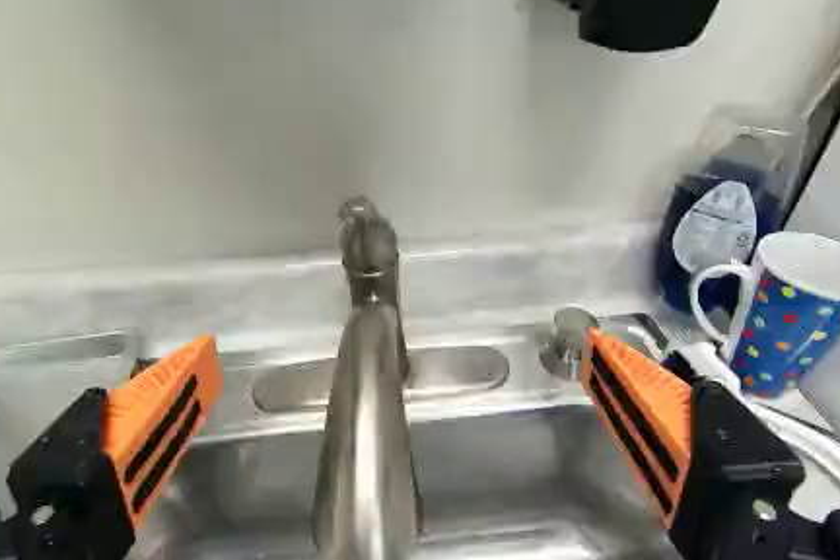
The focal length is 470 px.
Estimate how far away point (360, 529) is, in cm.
20.3
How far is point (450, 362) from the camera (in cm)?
49.0
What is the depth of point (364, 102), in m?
0.42
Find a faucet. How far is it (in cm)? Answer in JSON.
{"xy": [368, 514], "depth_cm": 20.5}
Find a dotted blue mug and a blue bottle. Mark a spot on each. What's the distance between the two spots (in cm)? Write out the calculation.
Dotted blue mug: pixel (809, 284), depth ≈ 38.9 cm
Blue bottle: pixel (732, 199), depth ≈ 41.8 cm
Offset in the image plane ≈ 8.8 cm
Depth offset = 41.8 - 38.9 = 2.9 cm
Straight-line distance = sqrt(offset in the image plane^2 + depth offset^2) = sqrt(8.8^2 + 2.9^2) = 9.3 cm
